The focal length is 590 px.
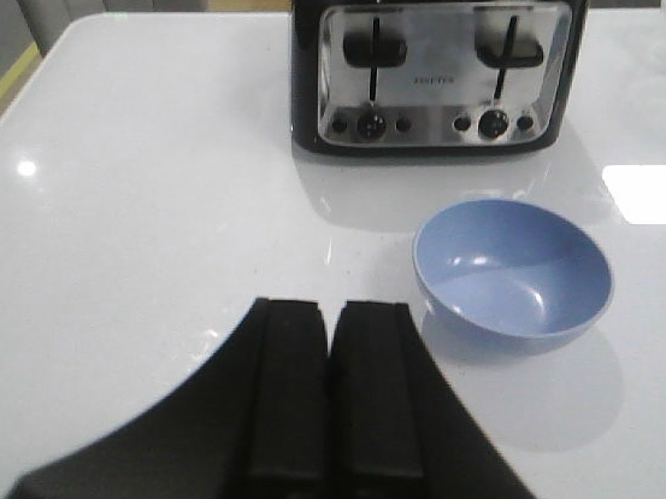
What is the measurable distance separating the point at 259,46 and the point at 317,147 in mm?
275

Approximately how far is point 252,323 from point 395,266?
1.264 ft

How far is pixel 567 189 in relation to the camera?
1.834ft

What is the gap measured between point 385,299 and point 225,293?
0.411ft

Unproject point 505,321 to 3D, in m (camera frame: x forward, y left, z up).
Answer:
(0.446, -0.128, -0.053)

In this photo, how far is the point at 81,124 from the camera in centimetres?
63.5

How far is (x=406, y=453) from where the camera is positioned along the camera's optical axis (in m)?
0.077

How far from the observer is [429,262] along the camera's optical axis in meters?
0.454

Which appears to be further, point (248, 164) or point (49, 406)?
point (248, 164)

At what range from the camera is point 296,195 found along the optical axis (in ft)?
1.806

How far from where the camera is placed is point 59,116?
2.123ft

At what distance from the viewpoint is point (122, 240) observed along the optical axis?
0.508 m

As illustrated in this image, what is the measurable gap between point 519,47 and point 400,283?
8.97 inches

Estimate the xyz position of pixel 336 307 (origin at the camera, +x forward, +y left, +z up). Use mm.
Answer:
(456, -3, -45)

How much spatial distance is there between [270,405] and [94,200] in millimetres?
510

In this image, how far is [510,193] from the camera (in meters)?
0.555

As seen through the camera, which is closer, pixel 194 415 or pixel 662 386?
pixel 194 415

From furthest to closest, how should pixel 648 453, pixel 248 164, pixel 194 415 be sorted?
1. pixel 248 164
2. pixel 648 453
3. pixel 194 415

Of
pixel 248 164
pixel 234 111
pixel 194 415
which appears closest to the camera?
pixel 194 415

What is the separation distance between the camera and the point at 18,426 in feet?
1.272

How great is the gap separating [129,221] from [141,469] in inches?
19.22

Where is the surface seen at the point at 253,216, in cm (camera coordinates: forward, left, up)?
(53.0, 7.2, 3.0)

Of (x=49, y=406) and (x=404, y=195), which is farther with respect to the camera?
(x=404, y=195)
